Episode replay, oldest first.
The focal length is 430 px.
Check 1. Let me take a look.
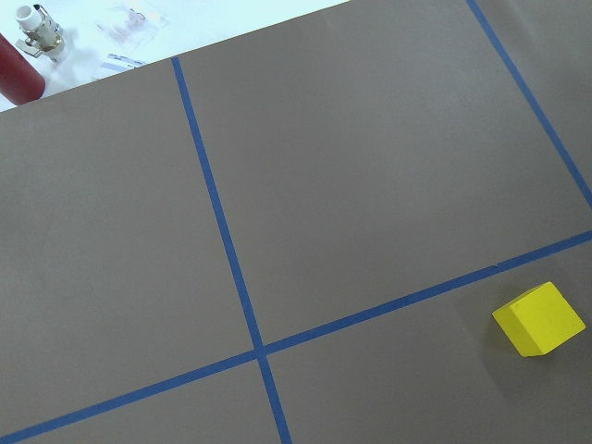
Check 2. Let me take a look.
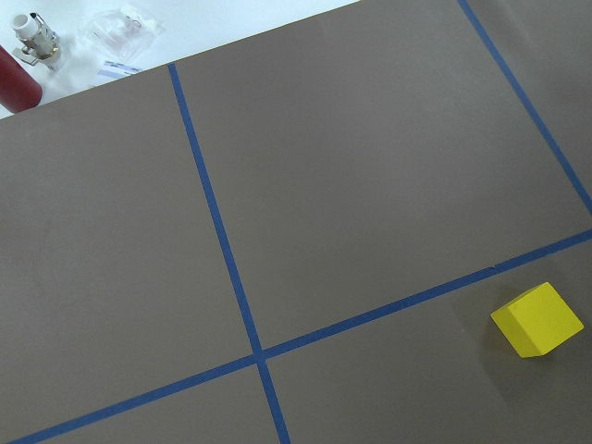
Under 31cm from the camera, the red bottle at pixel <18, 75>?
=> nope
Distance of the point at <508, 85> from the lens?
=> around 53.6cm
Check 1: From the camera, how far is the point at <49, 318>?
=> around 47.5cm
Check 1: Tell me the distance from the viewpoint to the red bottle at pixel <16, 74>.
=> around 60.1cm
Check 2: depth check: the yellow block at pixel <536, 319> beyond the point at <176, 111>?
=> nope
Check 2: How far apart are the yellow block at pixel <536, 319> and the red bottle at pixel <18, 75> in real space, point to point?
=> around 72.0cm
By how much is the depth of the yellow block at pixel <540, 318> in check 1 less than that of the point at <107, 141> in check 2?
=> 14.8cm
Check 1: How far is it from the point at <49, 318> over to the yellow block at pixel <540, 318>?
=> around 50.6cm
